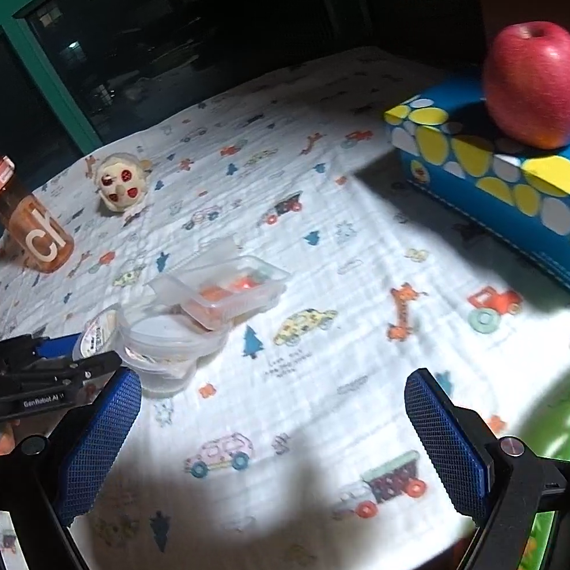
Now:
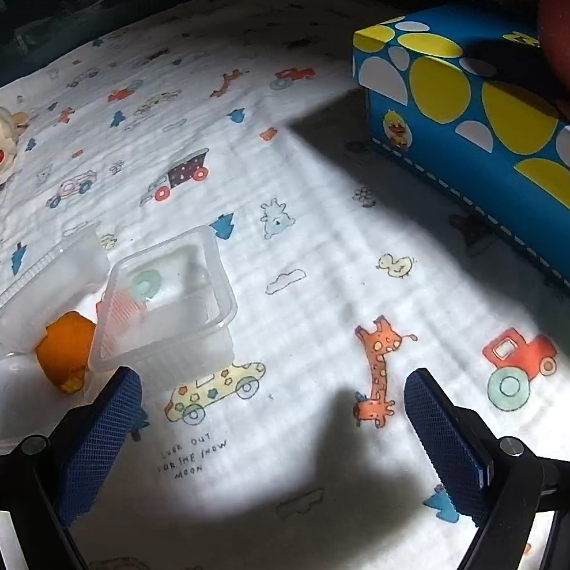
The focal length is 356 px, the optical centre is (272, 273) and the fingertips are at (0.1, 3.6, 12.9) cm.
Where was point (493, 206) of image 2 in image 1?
[477, 213]
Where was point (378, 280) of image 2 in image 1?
[405, 263]
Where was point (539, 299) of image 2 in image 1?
[511, 269]
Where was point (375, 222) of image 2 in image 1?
[405, 231]
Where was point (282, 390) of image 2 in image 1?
[345, 323]
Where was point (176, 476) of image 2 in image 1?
[278, 376]
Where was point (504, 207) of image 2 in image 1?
[482, 213]
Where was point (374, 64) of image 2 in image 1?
[398, 132]
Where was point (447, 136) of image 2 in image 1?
[441, 173]
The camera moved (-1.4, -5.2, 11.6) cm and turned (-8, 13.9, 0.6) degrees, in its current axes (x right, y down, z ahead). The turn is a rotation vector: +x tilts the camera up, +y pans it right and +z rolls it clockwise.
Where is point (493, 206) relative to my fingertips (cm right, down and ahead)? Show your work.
Match in image 1: (477, 213)
Lens distortion: large, but it has little effect on this depth
Without the rotation = (477, 213) rotated by (8, -13.9, -0.6) degrees = (378, 167)
Parallax in x = 378 - 493 = -115 px
Pixels from centre = 378 - 272 = 106 px
Depth = (focal length × move right - pixels from centre × move ahead) / parallax = (356 × (-1.4) - 106 × 11.6) / (-115) = (-498.4 - 1229.6) / (-115) = -1728 / (-115) = 15.0 cm
Right of the camera ≈ 11.0 cm
Down from the camera ≈ -3.3 cm
From the fingertips = (right, down, depth) - fingertips = (11.0, -3.3, 15.0) - (0.1, 3.6, 12.9) = (10.9, -6.9, 2.1) cm
Is that point where the fingertips would close? no
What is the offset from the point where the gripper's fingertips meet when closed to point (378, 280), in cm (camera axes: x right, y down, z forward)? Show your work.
Match in image 1: (405, 263)
Lens distortion: small
Without the rotation = (405, 263) rotated by (8, -13.9, -0.6) degrees = (314, 214)
Parallax in y = 214 - 280 = -66 px
Pixels from centre = 214 - 273 = -59 px
Depth = (focal length × move down - pixels from centre × move ahead) / parallax = (356 × (-5.2) - (-59) × 11.6) / (-66) = (-1851.2 - (-684.4)) / (-66) = -1166.8 / (-66) = 17.7 cm
Right of the camera = (x - centre x) × depth / focal length = (378 - 272) × 17.7 / 356 = 5.3 cm
Down from the camera = (y - centre y) × depth / focal length = (280 - 273) × 17.7 / 356 = 0.3 cm
From the fingertips = (right, down, depth) - fingertips = (5.3, 0.3, 17.7) - (0.1, 3.6, 12.9) = (5.2, -3.3, 4.8) cm
Is that point where the fingertips would close? no
